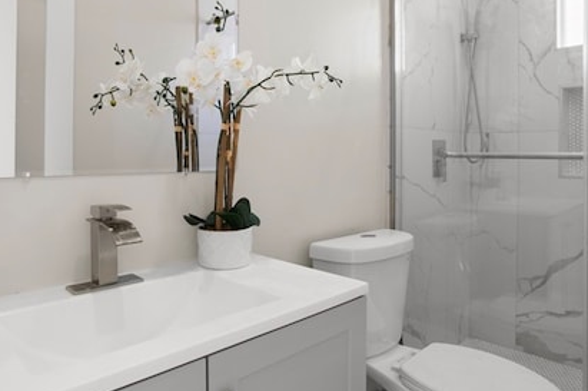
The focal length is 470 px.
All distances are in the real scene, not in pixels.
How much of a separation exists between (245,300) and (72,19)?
2.33 feet

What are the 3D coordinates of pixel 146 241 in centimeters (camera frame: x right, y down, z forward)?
(-35, 11, 111)

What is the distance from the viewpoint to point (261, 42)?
1.34 meters

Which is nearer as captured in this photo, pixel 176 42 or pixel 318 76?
pixel 176 42

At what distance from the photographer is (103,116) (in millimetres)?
1041

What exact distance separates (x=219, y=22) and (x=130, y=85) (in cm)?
31

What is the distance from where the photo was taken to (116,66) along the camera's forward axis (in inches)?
41.3

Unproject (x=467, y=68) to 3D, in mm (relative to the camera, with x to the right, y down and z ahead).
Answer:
(725, -536, 1946)

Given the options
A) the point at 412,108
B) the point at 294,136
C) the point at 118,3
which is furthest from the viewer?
the point at 412,108

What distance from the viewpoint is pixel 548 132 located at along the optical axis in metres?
1.77

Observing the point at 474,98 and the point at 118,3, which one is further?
the point at 474,98

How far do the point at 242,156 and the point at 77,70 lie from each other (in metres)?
0.48

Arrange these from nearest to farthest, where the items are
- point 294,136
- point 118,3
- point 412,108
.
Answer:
1. point 118,3
2. point 294,136
3. point 412,108

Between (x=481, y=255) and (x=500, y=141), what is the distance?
495 millimetres

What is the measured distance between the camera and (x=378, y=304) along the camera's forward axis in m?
1.54

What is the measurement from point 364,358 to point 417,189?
3.40 feet

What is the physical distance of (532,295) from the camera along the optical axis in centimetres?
195

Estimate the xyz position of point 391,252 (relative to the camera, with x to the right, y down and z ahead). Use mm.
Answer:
(311, 179, 1536)

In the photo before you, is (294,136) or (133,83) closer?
(133,83)

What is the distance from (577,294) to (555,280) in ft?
0.32

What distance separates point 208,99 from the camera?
42.6 inches

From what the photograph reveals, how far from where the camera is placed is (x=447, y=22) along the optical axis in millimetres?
1934

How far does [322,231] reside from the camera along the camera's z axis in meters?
1.60
